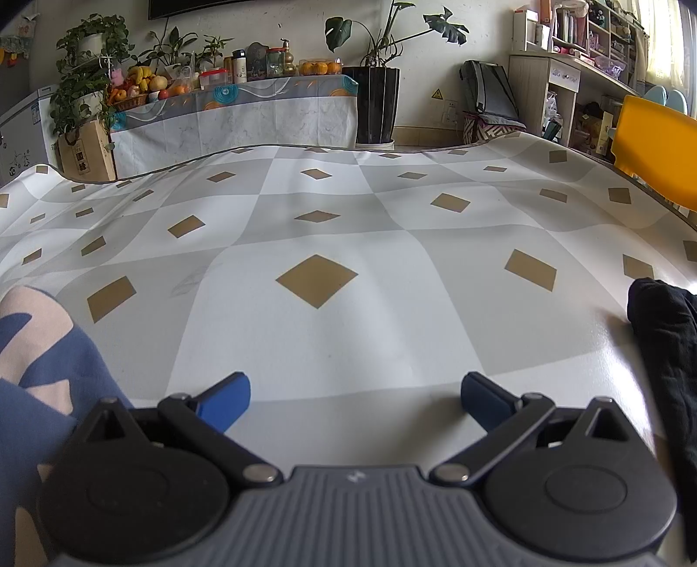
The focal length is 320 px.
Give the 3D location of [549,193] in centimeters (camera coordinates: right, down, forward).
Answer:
(29.5, -16.5, 41.2)

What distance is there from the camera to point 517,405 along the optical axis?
0.299 feet

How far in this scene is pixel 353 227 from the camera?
1.138ft

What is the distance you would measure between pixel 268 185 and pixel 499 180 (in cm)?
38.4

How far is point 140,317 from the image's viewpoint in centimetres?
19.1

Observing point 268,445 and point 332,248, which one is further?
point 332,248

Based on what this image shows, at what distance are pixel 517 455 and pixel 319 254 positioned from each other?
0.697 feet

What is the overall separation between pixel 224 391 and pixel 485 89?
6.470ft

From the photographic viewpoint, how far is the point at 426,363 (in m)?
0.169

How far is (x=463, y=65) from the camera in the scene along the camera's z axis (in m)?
1.467

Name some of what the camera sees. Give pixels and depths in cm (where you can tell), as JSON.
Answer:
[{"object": "yellow chair", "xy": [658, 148]}, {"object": "tall black pot", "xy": [377, 105], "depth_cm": 135.7}, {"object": "grey backpack", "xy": [490, 98], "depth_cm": 145.5}, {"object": "cardboard box", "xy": [85, 151]}, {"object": "side table", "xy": [235, 118], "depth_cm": 125.2}, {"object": "checkered tablecloth", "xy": [349, 340], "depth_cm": 18.0}]

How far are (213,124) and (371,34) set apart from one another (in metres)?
0.967

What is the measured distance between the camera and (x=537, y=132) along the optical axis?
56.69 inches

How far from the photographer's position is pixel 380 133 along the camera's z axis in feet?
4.818

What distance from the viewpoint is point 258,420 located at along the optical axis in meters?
0.141

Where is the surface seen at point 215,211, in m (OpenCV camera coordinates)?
(-0.192, -0.123, 0.403)

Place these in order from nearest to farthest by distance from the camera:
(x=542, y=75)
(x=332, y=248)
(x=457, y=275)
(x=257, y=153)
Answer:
(x=457, y=275), (x=332, y=248), (x=257, y=153), (x=542, y=75)
